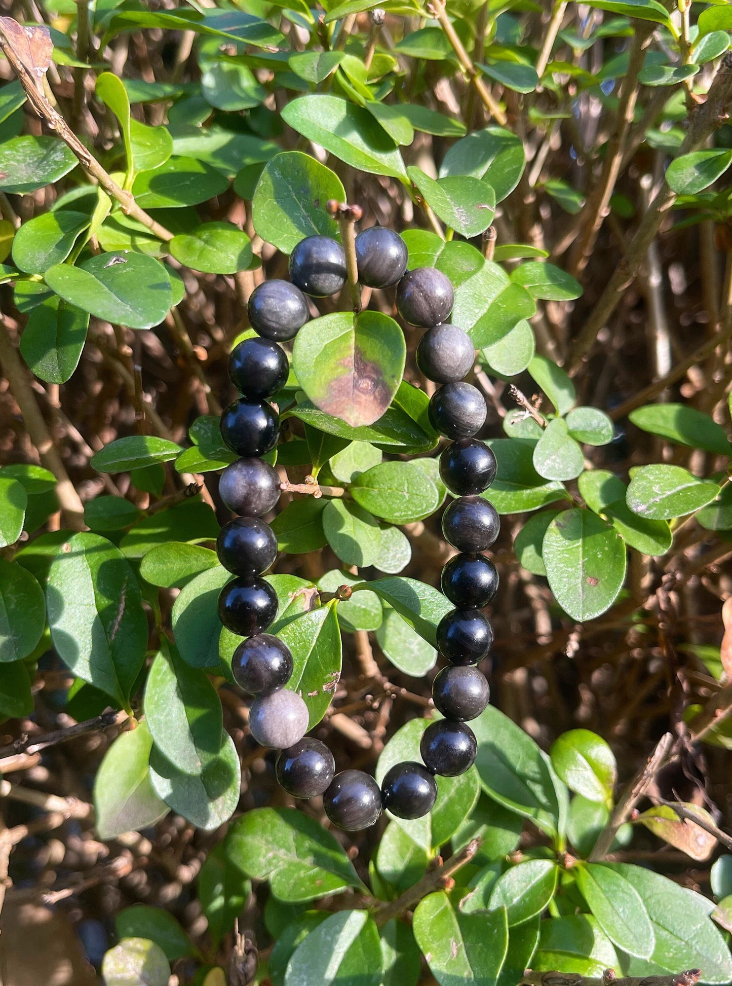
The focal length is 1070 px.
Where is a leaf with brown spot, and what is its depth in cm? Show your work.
Position in the image: (351, 364)
Opposite edges: (325, 316), (378, 418)
Size in pixels = sqrt((378 - 325)**2 + (418 - 316)**2) = 115 px
Actual size ~ 1.5 cm
Depth = focal length * actual size / size in pixels = 1070 * 1.5 / 115 = 14.0 cm
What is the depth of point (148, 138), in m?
0.18
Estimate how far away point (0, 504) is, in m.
0.17
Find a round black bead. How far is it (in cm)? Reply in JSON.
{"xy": [262, 664], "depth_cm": 15.2}
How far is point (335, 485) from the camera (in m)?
0.18
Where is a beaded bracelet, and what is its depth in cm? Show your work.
Position in the image: (261, 542)
Opposite edges: (359, 236), (364, 824)
Size in pixels = sqrt((364 - 359)**2 + (824 - 236)**2) = 588 px
Actual size ~ 8.5 cm
Depth = focal length * actual size / size in pixels = 1070 * 8.5 / 588 = 15.5 cm
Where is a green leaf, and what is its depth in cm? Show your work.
Position in the image: (98, 614)
Opposite edges: (78, 534), (121, 705)
Size in pixels = sqrt((121 - 78)**2 + (705 - 534)**2) = 176 px
Actual size ~ 2.9 cm
Depth = focal length * actual size / size in pixels = 1070 * 2.9 / 176 = 17.6 cm
